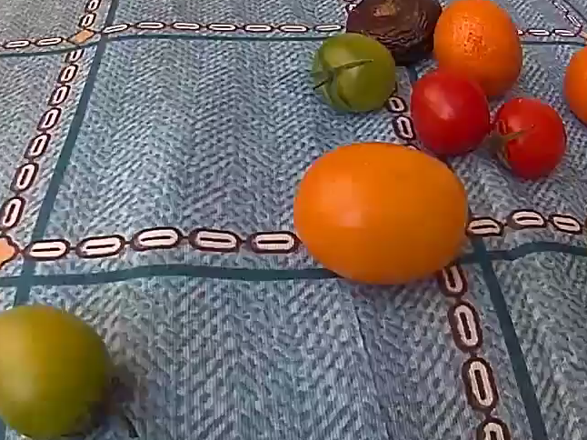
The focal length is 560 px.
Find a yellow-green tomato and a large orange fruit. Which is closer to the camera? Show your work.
Yellow-green tomato: at (44, 371), depth ≈ 10.4 cm
Large orange fruit: at (381, 212), depth ≈ 12.4 cm
Depths: 10.4 < 12.4
Answer: yellow-green tomato
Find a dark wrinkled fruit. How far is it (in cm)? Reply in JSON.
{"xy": [393, 12], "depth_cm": 19.7}
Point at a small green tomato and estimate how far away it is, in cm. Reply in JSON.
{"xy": [353, 71], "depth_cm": 17.4}
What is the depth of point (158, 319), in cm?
13.6
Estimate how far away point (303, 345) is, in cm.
13.3
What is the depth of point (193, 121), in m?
0.182
